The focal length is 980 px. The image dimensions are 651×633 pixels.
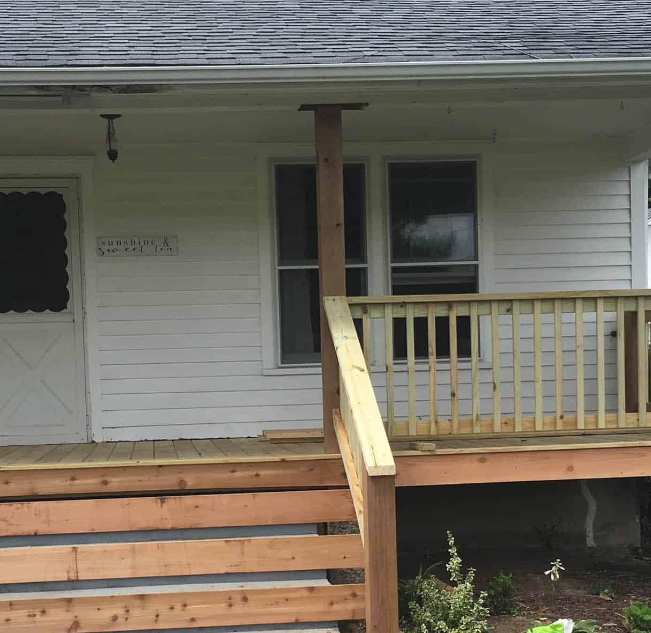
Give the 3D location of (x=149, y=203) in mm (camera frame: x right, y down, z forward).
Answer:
(-1363, -881, 7525)

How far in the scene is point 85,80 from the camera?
5595 mm

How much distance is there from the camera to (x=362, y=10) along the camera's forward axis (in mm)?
7017

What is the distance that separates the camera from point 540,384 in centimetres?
628

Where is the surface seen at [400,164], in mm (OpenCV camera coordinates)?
(601, -1213, 7838)

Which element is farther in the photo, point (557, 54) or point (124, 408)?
point (124, 408)

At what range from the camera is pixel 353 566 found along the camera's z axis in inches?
221

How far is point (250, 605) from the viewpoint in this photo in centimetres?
543

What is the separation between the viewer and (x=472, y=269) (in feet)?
26.2

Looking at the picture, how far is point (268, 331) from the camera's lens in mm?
7677

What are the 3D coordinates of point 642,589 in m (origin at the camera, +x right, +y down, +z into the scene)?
(2.13, 1.84, 6.81)

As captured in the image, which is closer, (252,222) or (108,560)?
(108,560)

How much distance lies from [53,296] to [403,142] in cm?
299

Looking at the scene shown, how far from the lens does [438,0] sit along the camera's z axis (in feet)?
24.1

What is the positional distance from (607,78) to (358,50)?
5.01ft

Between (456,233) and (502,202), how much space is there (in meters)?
0.45

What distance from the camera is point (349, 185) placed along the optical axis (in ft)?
25.7

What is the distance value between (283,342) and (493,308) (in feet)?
6.68

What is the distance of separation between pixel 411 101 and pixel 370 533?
9.00ft

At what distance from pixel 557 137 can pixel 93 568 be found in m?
4.97
